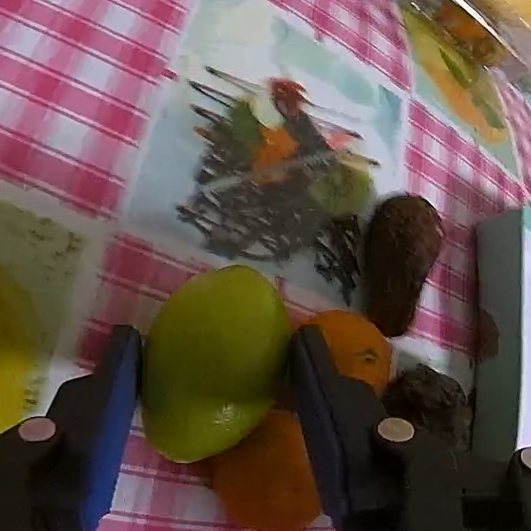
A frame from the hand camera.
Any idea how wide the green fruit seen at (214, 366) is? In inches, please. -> 1.3 inches wide.
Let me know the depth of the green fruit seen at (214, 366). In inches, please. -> 4.1 inches, roughly.
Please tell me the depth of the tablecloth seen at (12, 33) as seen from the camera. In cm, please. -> The depth is 14.4 centimetres.
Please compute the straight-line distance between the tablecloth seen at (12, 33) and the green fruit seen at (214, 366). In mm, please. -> My estimate is 121 millimetres.
